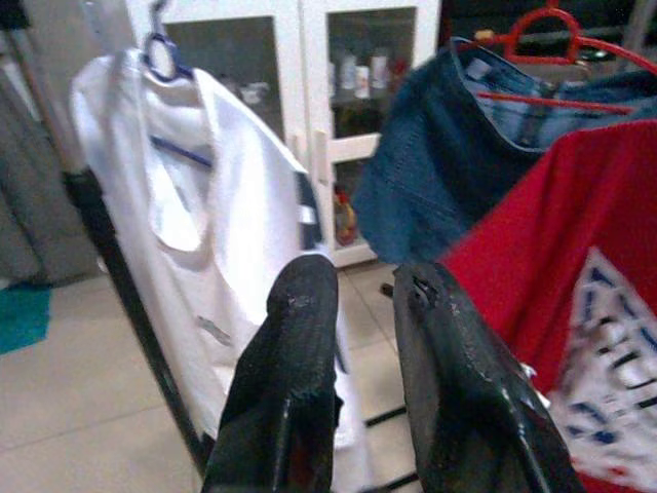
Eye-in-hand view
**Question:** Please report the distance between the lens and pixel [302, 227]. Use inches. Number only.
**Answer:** 13.9

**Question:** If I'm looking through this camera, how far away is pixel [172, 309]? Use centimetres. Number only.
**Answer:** 45.5

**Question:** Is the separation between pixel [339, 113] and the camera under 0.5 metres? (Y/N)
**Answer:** N.

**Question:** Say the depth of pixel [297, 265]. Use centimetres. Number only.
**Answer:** 9.4

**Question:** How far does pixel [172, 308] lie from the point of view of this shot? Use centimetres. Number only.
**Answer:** 45.4

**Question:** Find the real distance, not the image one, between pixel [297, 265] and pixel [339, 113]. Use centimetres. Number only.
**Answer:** 100.4

